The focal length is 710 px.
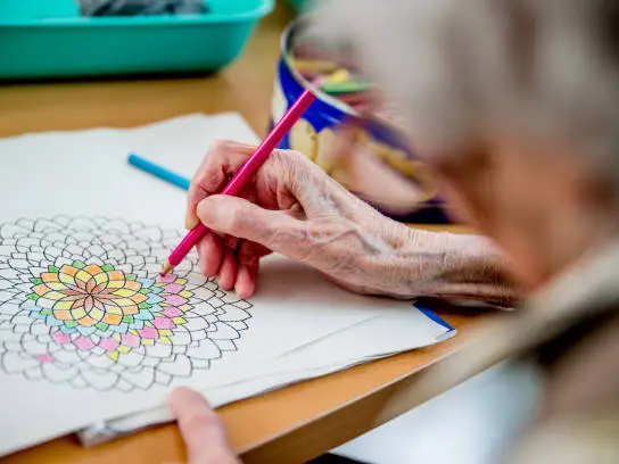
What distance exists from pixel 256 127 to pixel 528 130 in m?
0.58

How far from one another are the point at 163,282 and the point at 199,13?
0.45 m

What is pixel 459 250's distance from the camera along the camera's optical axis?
632mm

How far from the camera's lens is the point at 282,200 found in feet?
2.08

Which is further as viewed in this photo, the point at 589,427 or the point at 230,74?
the point at 230,74

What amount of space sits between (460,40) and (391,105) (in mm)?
65

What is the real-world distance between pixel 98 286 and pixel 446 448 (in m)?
0.41

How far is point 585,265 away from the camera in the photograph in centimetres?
31

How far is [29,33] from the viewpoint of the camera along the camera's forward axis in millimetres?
796

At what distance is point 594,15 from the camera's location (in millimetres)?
274

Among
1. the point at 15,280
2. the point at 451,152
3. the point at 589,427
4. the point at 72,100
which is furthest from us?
the point at 72,100

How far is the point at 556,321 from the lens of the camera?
0.32m

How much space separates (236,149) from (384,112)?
20 cm

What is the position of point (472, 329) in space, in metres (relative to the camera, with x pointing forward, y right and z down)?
(0.61, 0.14, 0.08)

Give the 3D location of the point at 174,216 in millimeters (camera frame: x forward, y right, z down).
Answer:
(687, -130, -15)

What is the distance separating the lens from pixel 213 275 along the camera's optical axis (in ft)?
2.03

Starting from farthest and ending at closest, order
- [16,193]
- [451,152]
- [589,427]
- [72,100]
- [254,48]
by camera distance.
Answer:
[254,48] > [72,100] > [16,193] > [451,152] > [589,427]

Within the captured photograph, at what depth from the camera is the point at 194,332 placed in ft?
1.79

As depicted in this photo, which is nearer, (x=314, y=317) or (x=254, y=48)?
(x=314, y=317)

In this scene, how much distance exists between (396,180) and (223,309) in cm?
23

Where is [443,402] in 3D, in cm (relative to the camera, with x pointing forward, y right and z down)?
(72, 14, 17)

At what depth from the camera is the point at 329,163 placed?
72cm

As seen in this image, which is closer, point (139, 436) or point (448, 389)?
point (139, 436)
